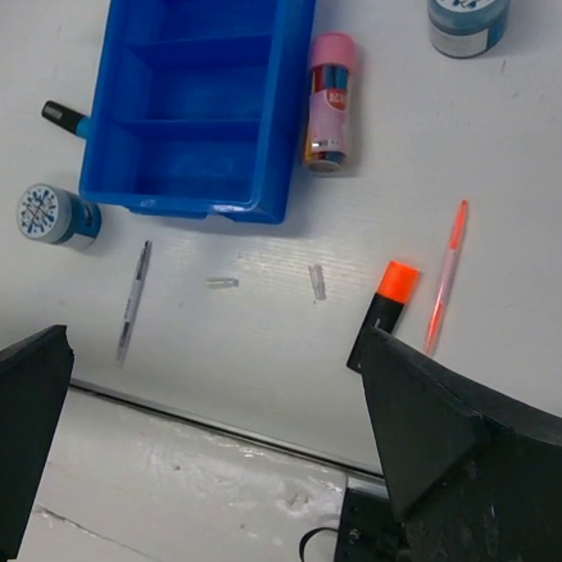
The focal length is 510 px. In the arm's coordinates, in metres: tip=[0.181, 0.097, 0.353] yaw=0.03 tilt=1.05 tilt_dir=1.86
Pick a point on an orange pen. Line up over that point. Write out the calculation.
Orange pen: pixel (445, 277)
Where the gripper would land: (385, 337)
Gap right in the image ≈ 0.053 m
Gap up in the image ≈ 0.051 m
Image right, in the arm's axes = (cos(yaw), sin(yaw)) = (cos(0.03), sin(0.03)) = (1.000, 0.030)
Image up, in the arm's axes = (-sin(yaw), cos(yaw)) = (-0.030, 1.000)
Move = gap right · image right + gap up · image up = 0.053 · (1.000, 0.030) + 0.051 · (-0.030, 1.000) = (0.051, 0.053) m
Target = tip + move = (0.181, 0.097) + (0.051, 0.053) = (0.232, 0.150) m
Distance to move = √(0.051² + 0.053²) = 0.074 m
Lined up before the move (within 0.02 m)? 0.074 ≥ 0.02, so no
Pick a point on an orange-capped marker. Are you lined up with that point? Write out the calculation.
Orange-capped marker: pixel (385, 311)
Where the gripper would land: (385, 337)
Gap right in the image ≈ 0.003 m
Gap up in the image ≈ 0.023 m
Image right, in the arm's axes = (cos(yaw), sin(yaw)) = (cos(0.03), sin(0.03)) = (1.000, 0.030)
Image up, in the arm's axes = (-sin(yaw), cos(yaw)) = (-0.030, 1.000)
Move = gap right · image right + gap up · image up = 0.003 · (1.000, 0.030) + 0.023 · (-0.030, 1.000) = (0.002, 0.023) m
Target = tip + move = (0.181, 0.097) + (0.002, 0.023) = (0.183, 0.120) m
Distance to move = √(0.002² + 0.023²) = 0.023 m
Lined up (within 0.02 m)? 0.023 ≥ 0.02, so no
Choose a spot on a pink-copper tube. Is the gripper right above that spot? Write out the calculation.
Pink-copper tube: pixel (329, 102)
Where the gripper would land: (385, 337)
Gap right in the image ≈ -0.036 m
Gap up in the image ≈ 0.211 m
Image right, in the arm's axes = (cos(yaw), sin(yaw)) = (cos(0.03), sin(0.03)) = (1.000, 0.030)
Image up, in the arm's axes = (-sin(yaw), cos(yaw)) = (-0.030, 1.000)
Move = gap right · image right + gap up · image up = -0.036 · (1.000, 0.030) + 0.211 · (-0.030, 1.000) = (-0.042, 0.210) m
Target = tip + move = (0.181, 0.097) + (-0.042, 0.210) = (0.139, 0.307) m
Distance to move = √((-0.042)² + 0.210²) = 0.214 m
Lined up (within 0.02 m)? 0.214 ≥ 0.02, so no
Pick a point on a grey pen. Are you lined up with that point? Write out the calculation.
Grey pen: pixel (134, 299)
Where the gripper would land: (385, 337)
Gap right in the image ≈ -0.272 m
Gap up in the image ≈ 0.041 m
Image right, in the arm's axes = (cos(yaw), sin(yaw)) = (cos(0.03), sin(0.03)) = (1.000, 0.030)
Image up, in the arm's axes = (-sin(yaw), cos(yaw)) = (-0.030, 1.000)
Move = gap right · image right + gap up · image up = -0.272 · (1.000, 0.030) + 0.041 · (-0.030, 1.000) = (-0.273, 0.033) m
Target = tip + move = (0.181, 0.097) + (-0.273, 0.033) = (-0.092, 0.130) m
Distance to move = √((-0.273)² + 0.033²) = 0.275 m
Lined up (within 0.02 m)? 0.275 ≥ 0.02, so no
